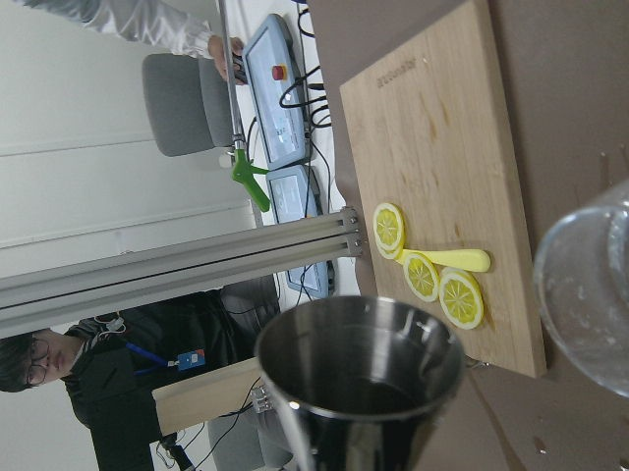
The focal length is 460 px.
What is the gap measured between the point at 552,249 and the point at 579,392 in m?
0.29

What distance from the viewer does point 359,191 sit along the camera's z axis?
2.044 ft

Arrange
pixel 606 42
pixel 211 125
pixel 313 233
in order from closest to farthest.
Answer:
1. pixel 606 42
2. pixel 313 233
3. pixel 211 125

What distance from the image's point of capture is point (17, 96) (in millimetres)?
2128

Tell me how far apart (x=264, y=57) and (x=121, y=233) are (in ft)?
5.33

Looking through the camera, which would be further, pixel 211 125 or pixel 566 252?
pixel 211 125

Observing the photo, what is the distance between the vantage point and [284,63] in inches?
36.21

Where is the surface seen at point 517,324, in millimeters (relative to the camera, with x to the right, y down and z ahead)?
(181, 77, 410)

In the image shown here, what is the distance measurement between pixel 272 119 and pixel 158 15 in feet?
1.68

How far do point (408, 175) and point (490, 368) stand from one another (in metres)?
0.22

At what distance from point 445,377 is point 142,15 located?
1.35 meters

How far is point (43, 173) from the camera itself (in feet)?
7.14

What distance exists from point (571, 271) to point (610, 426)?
0.918ft

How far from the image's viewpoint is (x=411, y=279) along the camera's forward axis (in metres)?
0.53

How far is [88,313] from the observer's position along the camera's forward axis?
1.652ft

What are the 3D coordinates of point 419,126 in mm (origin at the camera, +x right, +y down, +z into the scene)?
(108, -116, 473)

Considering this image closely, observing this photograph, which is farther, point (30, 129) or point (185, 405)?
point (30, 129)

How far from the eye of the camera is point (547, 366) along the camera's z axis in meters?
0.41

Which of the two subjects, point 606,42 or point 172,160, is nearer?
point 606,42

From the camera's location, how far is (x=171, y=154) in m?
2.06

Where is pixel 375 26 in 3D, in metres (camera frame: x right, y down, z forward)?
(0.070, -0.245, 0.527)

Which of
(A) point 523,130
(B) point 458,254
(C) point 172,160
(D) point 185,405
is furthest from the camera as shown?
(C) point 172,160

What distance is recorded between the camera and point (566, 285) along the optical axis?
0.17 m
